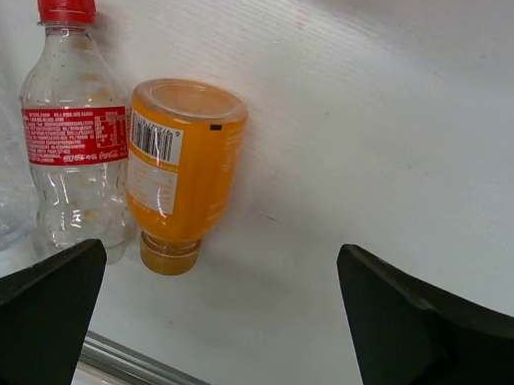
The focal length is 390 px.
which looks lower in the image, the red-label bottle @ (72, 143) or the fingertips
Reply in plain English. In the image, the fingertips appear lower than the red-label bottle @ (72, 143).
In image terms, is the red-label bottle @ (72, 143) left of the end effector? yes
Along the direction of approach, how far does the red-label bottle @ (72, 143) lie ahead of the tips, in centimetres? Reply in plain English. It's 8.0 cm.
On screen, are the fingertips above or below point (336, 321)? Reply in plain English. In the picture, the fingertips are above point (336, 321).
